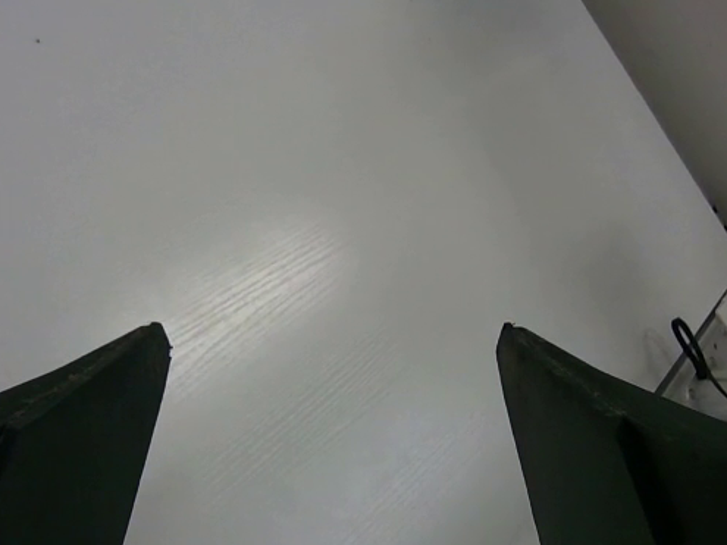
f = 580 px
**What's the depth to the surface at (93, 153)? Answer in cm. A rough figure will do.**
39 cm

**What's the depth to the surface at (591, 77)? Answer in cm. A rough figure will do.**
70 cm

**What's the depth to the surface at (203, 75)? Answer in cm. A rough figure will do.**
45 cm

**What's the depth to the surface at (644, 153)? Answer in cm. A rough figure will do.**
71 cm

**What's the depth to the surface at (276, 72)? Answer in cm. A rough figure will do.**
48 cm

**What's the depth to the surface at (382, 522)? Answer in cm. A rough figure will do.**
43 cm

